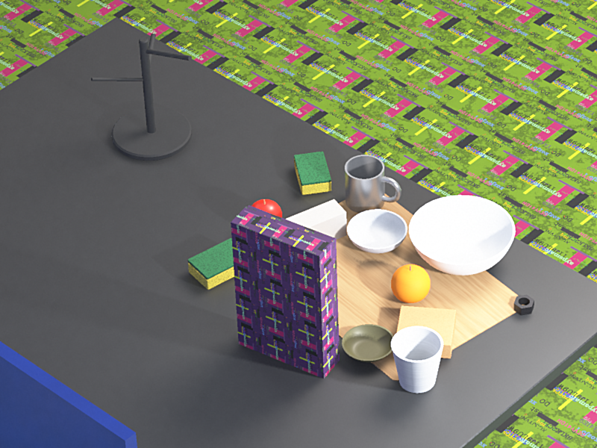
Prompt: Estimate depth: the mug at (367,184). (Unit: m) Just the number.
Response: 4.6

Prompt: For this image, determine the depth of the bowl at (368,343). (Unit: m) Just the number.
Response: 4.4

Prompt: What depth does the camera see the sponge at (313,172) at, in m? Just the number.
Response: 4.7

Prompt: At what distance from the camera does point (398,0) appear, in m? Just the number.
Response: 6.7

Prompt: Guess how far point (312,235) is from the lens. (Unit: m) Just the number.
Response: 4.2

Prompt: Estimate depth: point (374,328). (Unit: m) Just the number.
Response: 4.4

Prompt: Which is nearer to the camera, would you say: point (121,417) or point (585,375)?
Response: point (121,417)

